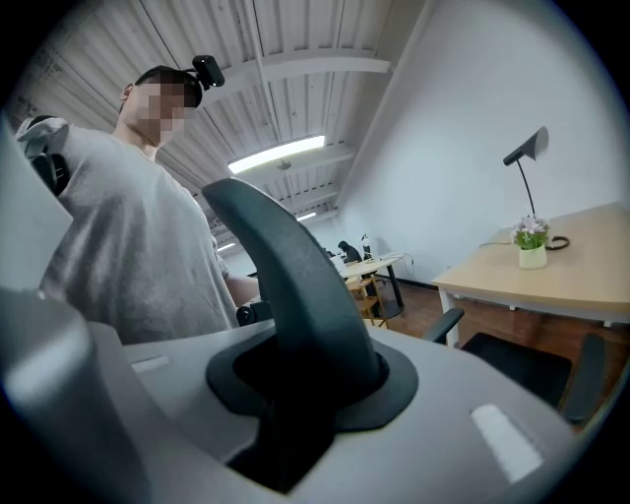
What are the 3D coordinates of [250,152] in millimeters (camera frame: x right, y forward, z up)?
(-998, 1936, 1464)

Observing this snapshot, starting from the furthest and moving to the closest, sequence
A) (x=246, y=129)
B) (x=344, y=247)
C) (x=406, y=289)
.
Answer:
(x=344, y=247) > (x=406, y=289) > (x=246, y=129)

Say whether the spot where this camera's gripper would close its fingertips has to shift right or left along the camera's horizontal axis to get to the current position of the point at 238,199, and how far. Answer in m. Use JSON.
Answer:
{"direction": "left", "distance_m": 0.031}

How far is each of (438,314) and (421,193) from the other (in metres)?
1.421

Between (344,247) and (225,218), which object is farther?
(344,247)

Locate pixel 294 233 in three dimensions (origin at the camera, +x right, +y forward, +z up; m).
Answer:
(-0.010, 0.068, 0.006)

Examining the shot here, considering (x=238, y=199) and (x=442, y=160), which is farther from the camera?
(x=442, y=160)

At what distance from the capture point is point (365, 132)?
6.032 feet

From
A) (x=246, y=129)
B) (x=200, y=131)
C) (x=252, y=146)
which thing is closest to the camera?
(x=200, y=131)

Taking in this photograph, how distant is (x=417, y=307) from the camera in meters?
1.612

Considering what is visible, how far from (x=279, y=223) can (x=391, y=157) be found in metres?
2.372

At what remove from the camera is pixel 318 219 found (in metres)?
4.687

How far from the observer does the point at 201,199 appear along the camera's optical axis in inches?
89.54

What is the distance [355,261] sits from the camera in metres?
2.908

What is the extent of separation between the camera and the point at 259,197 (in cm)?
6.8

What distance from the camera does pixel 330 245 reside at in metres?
4.786

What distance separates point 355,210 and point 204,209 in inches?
131.90

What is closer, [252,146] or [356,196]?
[252,146]

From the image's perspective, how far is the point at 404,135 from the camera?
137.4cm

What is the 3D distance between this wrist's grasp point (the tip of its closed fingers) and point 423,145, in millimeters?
1968

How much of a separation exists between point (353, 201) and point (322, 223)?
4.840 feet

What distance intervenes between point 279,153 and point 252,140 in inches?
26.56

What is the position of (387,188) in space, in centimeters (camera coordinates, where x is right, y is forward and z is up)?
(114.3, 215.6, 95.1)

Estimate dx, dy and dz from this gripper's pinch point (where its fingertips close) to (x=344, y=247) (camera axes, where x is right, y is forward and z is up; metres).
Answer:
(0.605, 3.017, 0.059)

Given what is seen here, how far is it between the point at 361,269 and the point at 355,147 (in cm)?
210.6

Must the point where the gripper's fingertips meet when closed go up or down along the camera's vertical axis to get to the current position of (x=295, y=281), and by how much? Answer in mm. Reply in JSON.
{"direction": "up", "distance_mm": 38}

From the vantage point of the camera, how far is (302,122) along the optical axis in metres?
1.737
